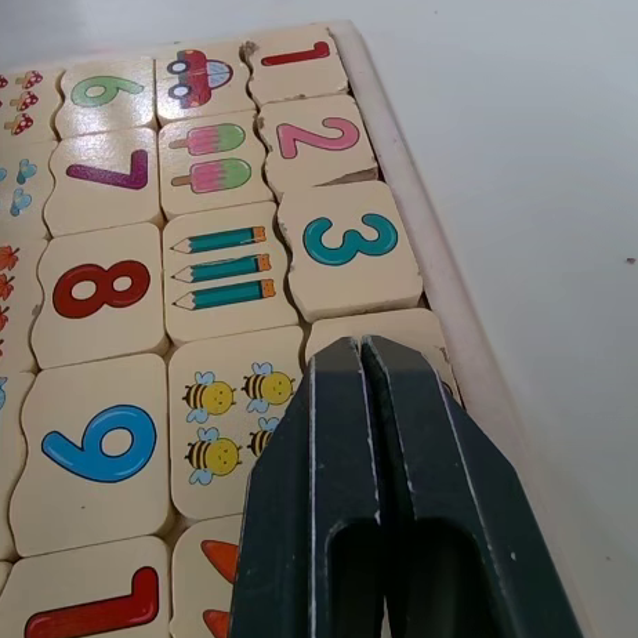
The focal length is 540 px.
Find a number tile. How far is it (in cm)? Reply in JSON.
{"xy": [316, 141], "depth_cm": 14.1}
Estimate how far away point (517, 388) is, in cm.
10.6
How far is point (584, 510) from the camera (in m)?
0.093
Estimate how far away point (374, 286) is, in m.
0.115
